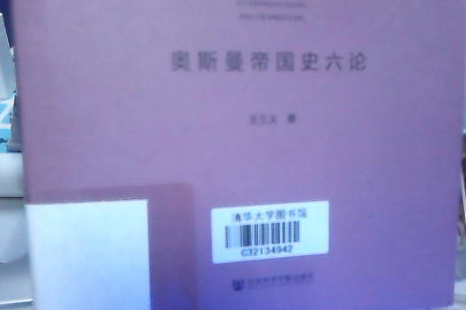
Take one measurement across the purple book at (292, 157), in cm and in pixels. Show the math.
Real span ≈ 14.8 cm
Endpoints: (24, 157), (460, 157)
Apparent span = 460 - 24 = 436 px
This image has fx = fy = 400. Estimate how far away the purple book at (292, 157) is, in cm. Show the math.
Distance from the camera = focal length · real span / apparent span = 400 · 14.8 / 436 = 13.6 cm
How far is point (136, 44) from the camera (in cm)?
11.7
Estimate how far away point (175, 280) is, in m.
0.131
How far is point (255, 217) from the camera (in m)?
0.133
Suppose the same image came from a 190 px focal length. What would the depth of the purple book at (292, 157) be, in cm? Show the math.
Distance from the camera = focal length · real span / apparent span = 190 · 14.8 / 436 = 6.4 cm
